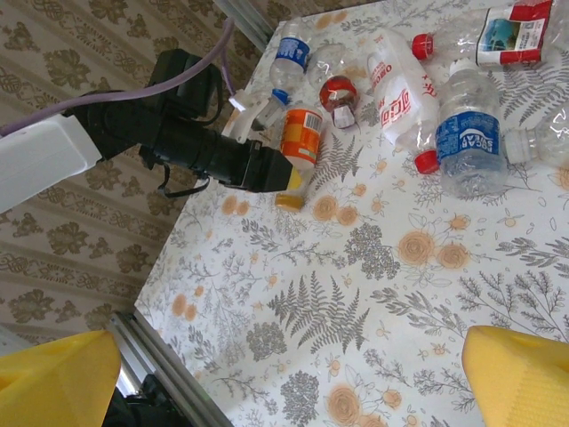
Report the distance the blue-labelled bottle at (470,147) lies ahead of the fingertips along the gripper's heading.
26.2 centimeters
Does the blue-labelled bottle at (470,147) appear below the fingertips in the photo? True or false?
false
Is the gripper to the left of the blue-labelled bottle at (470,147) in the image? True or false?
true
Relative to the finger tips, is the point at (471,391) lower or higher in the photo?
lower
